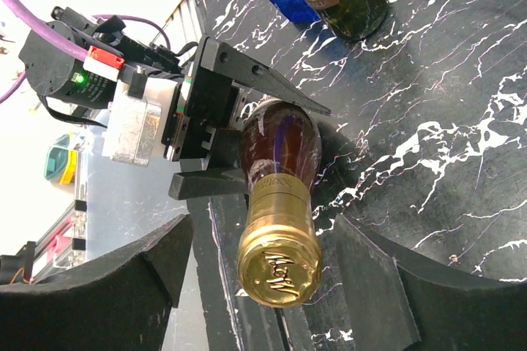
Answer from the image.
Gust hitting the greenish wine bottle seen at 353,17 on its outward-facing side: would it move left or right in the photo?
a: right b: left
Answer: b
Cropping in from just one edge, from which edge, bottom or top, would the amber bottle seen at 280,257 survive longer than the greenish wine bottle seen at 353,17?
a: bottom b: top
Answer: b
To put the greenish wine bottle seen at 353,17 at the image centre by turning the camera, should the camera turn left or right?
a: right b: left
Answer: a
If you slide a card upward over the picture from the bottom, which of the amber bottle seen at 280,257 or the greenish wine bottle seen at 353,17 disappears later?
a: the greenish wine bottle b: the amber bottle
Answer: a
